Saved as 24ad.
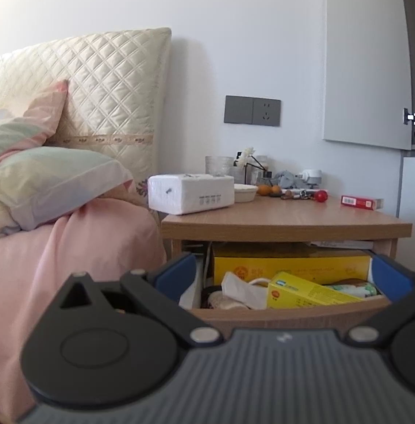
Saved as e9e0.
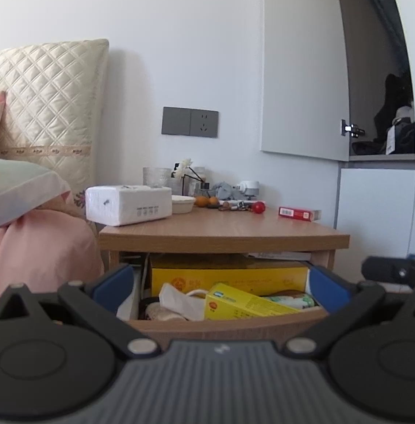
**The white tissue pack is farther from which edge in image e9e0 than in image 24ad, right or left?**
right

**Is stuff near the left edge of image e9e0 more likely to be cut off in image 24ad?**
no

